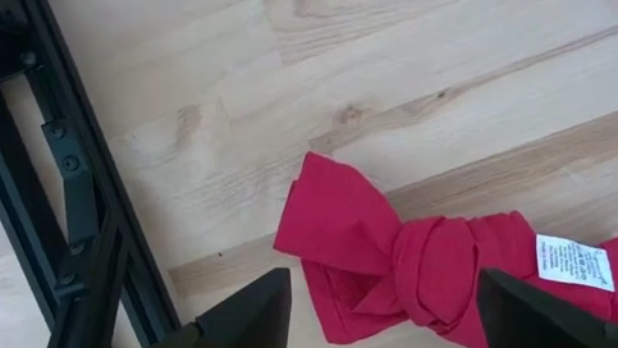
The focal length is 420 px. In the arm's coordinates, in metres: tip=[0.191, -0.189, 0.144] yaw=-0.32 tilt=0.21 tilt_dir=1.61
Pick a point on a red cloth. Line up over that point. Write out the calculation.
Red cloth: at (390, 270)
Spot straight below the gripper: (385, 219)
Offset right in the picture ≈ 0.003 m
Offset up in the picture ≈ -0.028 m
Picture right, in the arm's axes = (cos(yaw), sin(yaw)) = (cos(-0.32), sin(-0.32)) = (0.949, -0.315)
Picture up, in the arm's axes = (-sin(yaw), cos(yaw)) = (0.315, 0.949)
Move = offset right × picture right + offset up × picture up = 0.003 × (0.949, -0.315) + (-0.028) × (0.315, 0.949) = (-0.006, -0.028) m
Target = tip + move = (0.191, -0.189) + (-0.006, -0.028) = (0.185, -0.217) m
Distance to move = √((-0.006)² + (-0.028)²) = 0.029 m
Lined up before the move (within 0.02 m)? 0.029 ≥ 0.02, so no
